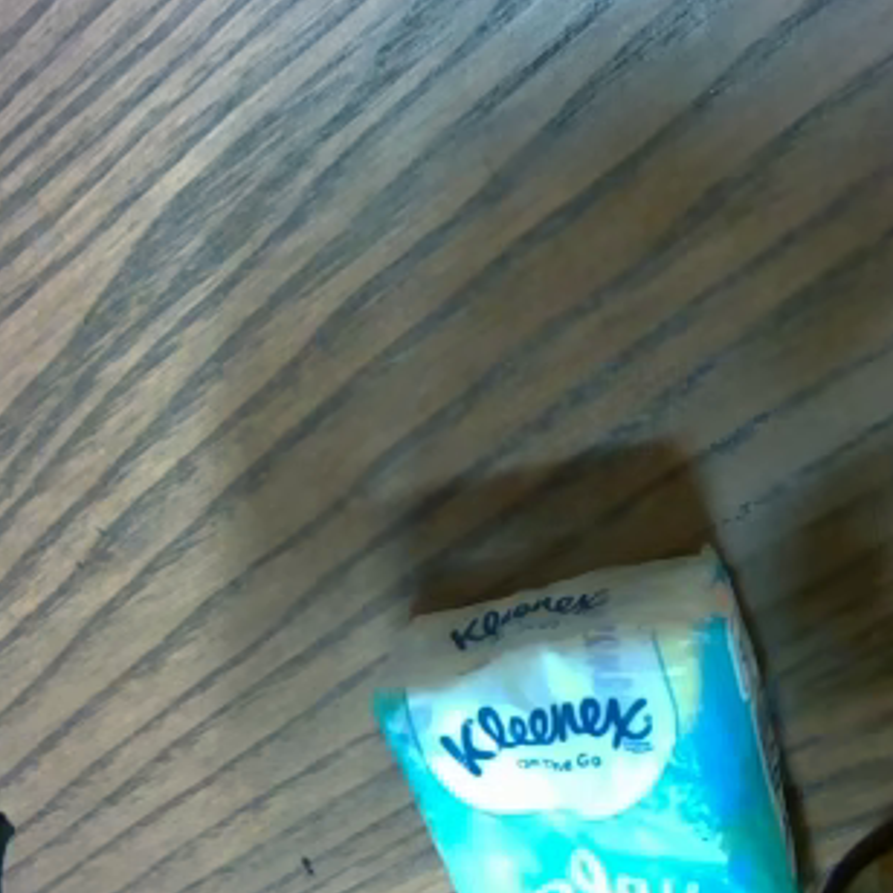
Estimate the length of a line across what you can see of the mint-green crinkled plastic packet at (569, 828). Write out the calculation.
Physical span ≈ 5.0 cm
Edge pixels: (441, 857), (775, 783)
Apparent span = sqrt((775 - 441)^2 + (857 - 783)^2) = 342 px
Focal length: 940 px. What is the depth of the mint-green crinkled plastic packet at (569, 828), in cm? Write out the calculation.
Distance from the camera = focal length * physical span / apparent span = 940 * 5.0 / 342 = 13.7 cm
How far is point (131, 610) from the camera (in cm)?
16.7
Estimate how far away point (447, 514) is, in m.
0.150
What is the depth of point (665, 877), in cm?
13.6
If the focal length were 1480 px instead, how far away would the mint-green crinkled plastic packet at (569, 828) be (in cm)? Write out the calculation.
Distance from the camera = focal length * physical span / apparent span = 1480 * 5.0 / 342 = 21.6 cm
